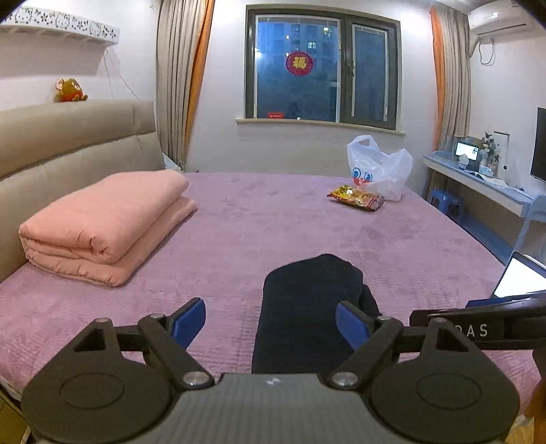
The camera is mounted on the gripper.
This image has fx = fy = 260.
Along the optical axis, point (x=287, y=164) lies beyond point (x=337, y=200) by 1.08 meters.
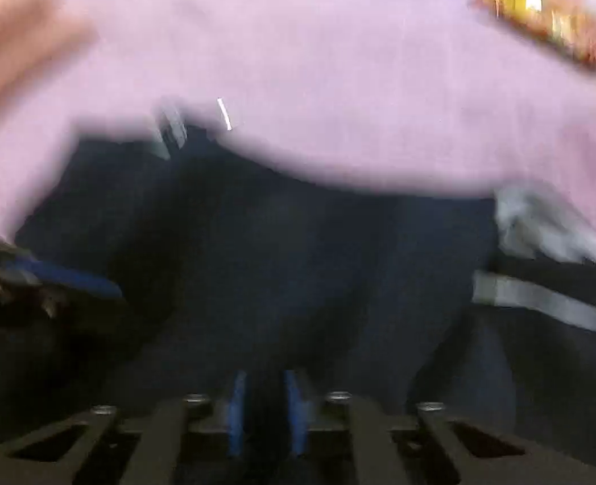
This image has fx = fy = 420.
Along the optical axis, point (x=276, y=12) lies beyond point (x=567, y=93) by 0.15 meters.
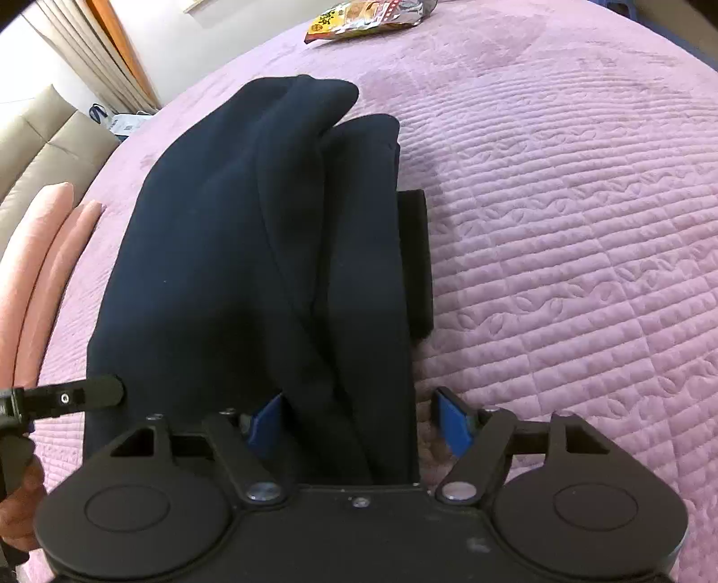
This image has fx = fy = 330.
Along the optical axis, point (x=618, y=154) lies beyond point (x=241, y=267) by 0.03 meters.
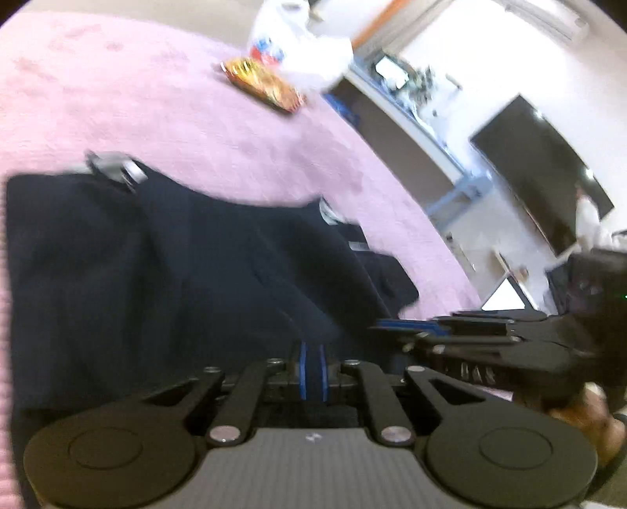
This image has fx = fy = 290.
Along the optical axis, point (x=398, y=100) lies beyond point (x=112, y=370) by 1.40 meters.
